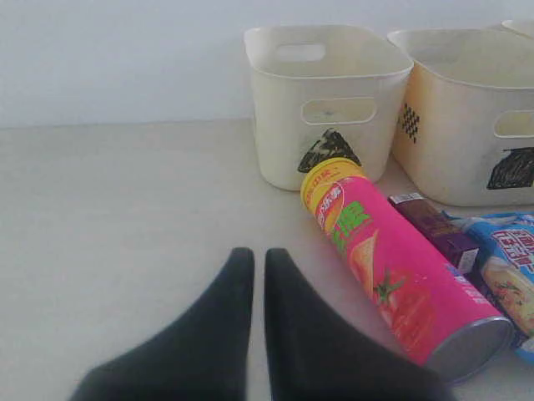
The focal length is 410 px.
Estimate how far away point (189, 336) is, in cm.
6.9
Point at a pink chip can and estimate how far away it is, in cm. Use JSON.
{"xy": [400, 272], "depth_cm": 30.3}
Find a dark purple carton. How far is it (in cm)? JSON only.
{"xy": [438, 235], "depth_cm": 33.1}
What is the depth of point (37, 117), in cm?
64.0
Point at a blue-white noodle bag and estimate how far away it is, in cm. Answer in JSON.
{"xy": [509, 276], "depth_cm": 30.3}
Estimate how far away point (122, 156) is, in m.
0.573
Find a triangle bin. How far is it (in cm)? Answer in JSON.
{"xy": [321, 109], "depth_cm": 47.0}
